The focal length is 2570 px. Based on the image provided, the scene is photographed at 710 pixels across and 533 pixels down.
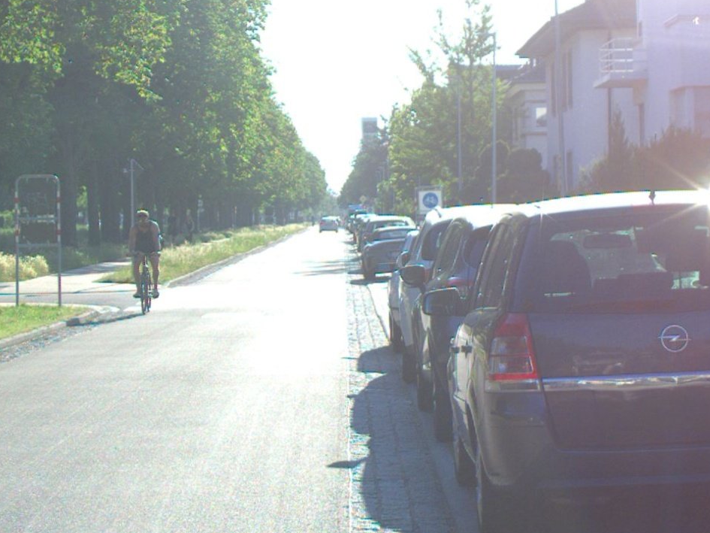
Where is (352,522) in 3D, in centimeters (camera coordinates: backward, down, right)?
(-1348, 133, -1)

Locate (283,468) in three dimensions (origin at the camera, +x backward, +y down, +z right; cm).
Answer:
(-1618, 126, -45)

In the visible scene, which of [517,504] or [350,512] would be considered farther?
[350,512]

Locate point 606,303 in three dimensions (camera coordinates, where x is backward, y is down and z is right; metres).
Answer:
(-11.45, 0.16, 1.11)

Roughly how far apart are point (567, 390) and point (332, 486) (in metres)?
4.10

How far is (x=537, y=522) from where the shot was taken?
11.9m

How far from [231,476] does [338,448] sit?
6.78 feet

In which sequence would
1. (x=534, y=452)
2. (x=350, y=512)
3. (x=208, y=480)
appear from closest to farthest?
(x=534, y=452) < (x=350, y=512) < (x=208, y=480)

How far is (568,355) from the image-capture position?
37.5 feet

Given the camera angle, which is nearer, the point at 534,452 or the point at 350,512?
the point at 534,452

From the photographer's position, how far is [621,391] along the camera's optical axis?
447 inches

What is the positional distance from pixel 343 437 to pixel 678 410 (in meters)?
7.12

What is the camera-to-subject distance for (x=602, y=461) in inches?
448

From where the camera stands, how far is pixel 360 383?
24.1 m

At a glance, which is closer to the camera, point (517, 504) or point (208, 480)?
point (517, 504)

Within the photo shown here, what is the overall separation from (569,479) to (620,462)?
0.78 ft

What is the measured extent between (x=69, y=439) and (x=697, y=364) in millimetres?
7571

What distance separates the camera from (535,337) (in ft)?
38.0

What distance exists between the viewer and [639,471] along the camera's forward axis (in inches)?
448

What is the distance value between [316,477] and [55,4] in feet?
85.4

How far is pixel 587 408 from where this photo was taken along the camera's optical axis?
37.5 ft

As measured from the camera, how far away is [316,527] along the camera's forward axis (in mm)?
13228

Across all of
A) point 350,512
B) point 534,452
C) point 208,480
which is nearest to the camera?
point 534,452
